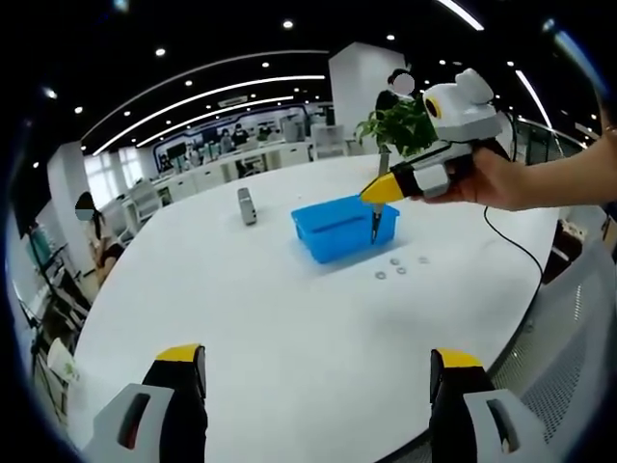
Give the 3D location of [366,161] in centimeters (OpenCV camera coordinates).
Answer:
(24.9, -46.1, 97.8)

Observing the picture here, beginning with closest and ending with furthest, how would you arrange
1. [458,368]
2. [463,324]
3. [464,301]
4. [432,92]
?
[458,368] → [432,92] → [463,324] → [464,301]

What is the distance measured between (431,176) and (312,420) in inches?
9.87

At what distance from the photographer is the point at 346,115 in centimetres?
293.9

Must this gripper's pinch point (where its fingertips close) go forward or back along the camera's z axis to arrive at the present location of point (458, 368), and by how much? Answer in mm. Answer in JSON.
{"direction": "back", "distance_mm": 50}

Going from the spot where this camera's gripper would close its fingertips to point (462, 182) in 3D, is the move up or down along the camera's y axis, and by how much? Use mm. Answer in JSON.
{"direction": "up", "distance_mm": 135}

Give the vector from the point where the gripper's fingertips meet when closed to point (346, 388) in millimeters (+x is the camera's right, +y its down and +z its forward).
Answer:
(22, 74, 45)

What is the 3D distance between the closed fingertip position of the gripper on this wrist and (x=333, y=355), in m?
0.095

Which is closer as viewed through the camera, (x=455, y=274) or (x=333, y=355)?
(x=333, y=355)

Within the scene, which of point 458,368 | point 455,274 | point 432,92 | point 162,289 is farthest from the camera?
point 162,289

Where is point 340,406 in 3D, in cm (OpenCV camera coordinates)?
(2.0, 14.4, 14.6)

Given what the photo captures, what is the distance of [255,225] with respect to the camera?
0.475m

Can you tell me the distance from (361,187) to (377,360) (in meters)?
0.540

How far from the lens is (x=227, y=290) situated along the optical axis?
0.292 metres

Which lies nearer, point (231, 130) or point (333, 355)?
point (333, 355)

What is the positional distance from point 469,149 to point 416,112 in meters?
0.592

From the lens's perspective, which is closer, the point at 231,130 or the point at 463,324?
the point at 463,324

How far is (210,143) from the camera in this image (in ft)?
14.324

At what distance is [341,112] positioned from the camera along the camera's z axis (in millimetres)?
3004

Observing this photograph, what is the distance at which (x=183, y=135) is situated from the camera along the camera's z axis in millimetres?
4038

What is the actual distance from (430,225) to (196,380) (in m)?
0.451

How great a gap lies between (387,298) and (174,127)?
643.0cm

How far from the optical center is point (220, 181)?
2322 millimetres

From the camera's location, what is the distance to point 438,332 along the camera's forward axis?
0.633 feet

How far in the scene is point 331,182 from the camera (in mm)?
696

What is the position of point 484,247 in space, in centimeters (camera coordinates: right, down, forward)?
(32.4, -0.4, 30.3)

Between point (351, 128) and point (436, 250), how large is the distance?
11.133 ft
